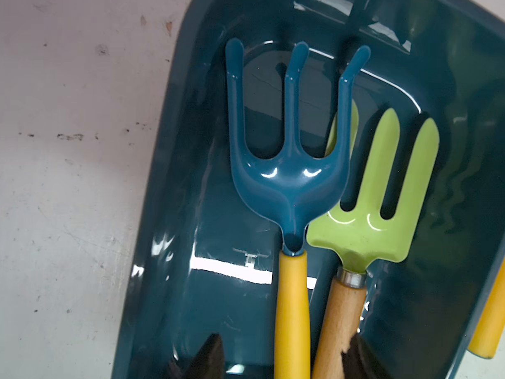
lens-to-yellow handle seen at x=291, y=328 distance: 17.5 cm.
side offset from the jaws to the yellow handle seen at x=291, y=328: 0.6 cm to the right.
